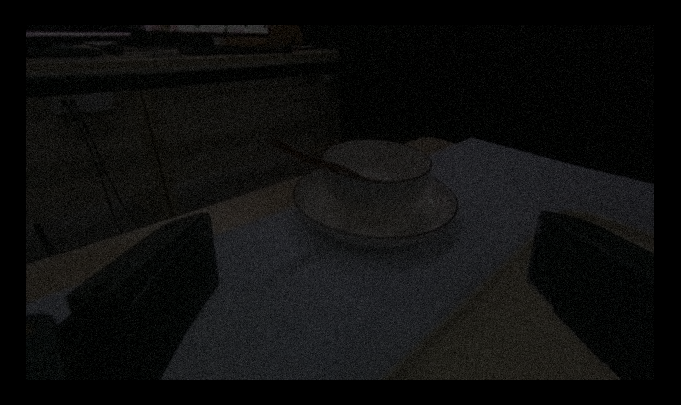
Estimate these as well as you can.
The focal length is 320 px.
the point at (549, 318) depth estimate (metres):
0.243
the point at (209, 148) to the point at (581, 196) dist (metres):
1.400
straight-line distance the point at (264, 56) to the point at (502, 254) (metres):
1.395
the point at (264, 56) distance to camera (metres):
1.420
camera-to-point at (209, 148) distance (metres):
1.464
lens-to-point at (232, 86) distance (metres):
1.438
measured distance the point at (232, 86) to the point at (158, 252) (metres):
1.538
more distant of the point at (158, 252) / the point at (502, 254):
point at (502, 254)
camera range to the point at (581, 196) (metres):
0.444
